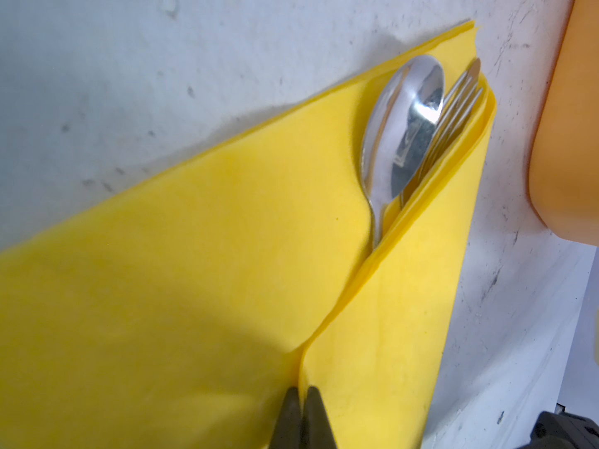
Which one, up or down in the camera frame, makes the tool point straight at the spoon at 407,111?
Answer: Camera frame says up.
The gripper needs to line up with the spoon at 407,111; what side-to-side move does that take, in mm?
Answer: Should be 33 millimetres right.
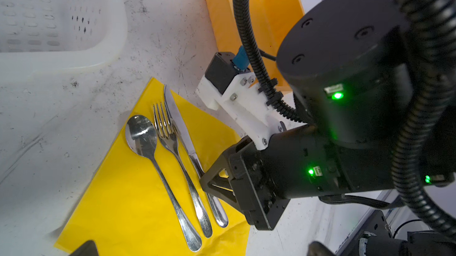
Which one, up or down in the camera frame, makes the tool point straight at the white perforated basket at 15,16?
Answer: Camera frame says up.
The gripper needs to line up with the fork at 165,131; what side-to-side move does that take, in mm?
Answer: Should be 46 millimetres left.
